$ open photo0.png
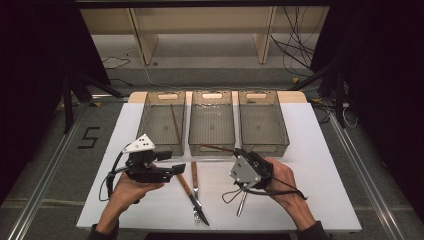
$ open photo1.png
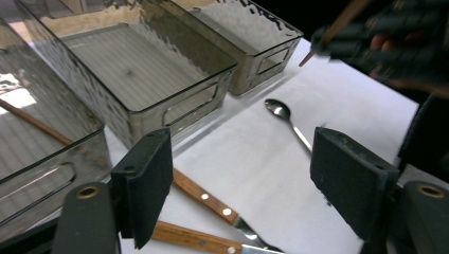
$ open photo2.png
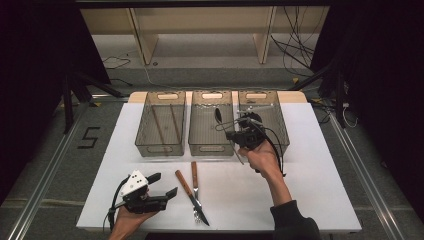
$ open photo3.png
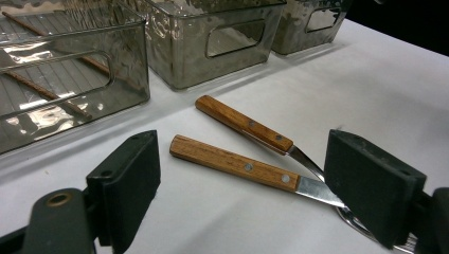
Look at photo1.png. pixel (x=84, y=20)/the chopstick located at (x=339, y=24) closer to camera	The chopstick located at (x=339, y=24).
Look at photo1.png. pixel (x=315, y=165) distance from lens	9.7 cm.
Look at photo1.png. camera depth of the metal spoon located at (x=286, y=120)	35.6 cm.
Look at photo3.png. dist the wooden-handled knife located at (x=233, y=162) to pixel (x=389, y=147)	16.5 cm.
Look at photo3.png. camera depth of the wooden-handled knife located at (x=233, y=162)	17.0 cm.
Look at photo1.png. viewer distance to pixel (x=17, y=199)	16.7 cm.
